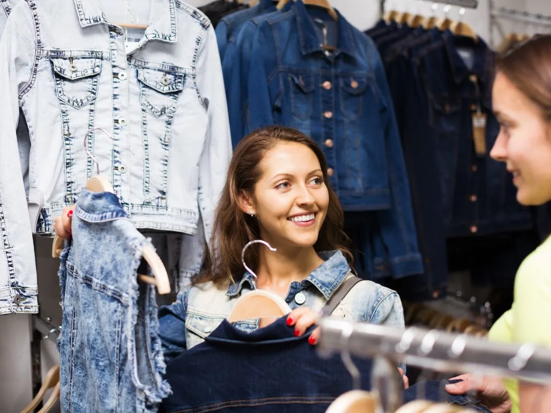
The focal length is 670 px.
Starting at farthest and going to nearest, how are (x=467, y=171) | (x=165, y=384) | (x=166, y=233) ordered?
(x=467, y=171), (x=166, y=233), (x=165, y=384)

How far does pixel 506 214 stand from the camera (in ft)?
9.74

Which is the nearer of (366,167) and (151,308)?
(151,308)

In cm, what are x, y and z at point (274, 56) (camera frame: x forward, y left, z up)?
(232, 0, 52)

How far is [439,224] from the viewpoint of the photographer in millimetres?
2639

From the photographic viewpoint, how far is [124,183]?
1.96m

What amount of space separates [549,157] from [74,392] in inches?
40.6

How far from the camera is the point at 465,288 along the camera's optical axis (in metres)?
3.45

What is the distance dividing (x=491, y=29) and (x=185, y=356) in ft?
8.96

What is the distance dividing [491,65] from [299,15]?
40.1 inches

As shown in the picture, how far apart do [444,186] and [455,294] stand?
75 cm

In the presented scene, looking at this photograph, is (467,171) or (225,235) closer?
(225,235)

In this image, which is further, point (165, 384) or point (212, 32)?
point (212, 32)

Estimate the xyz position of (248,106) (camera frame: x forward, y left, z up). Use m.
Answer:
(2.26, 0.09, 0.34)

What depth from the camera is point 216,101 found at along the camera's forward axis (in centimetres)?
217

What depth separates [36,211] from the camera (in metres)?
1.87

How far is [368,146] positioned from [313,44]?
0.41m

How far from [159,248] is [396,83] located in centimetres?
117

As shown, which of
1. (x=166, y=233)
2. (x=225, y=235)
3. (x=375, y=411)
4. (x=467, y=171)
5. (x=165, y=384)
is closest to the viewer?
(x=375, y=411)

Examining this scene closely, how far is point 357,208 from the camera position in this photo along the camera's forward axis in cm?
240

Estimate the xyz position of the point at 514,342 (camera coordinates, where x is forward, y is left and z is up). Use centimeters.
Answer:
(82, -29, -17)

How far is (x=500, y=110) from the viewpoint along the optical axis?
939mm

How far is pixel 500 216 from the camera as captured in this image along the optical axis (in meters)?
2.95
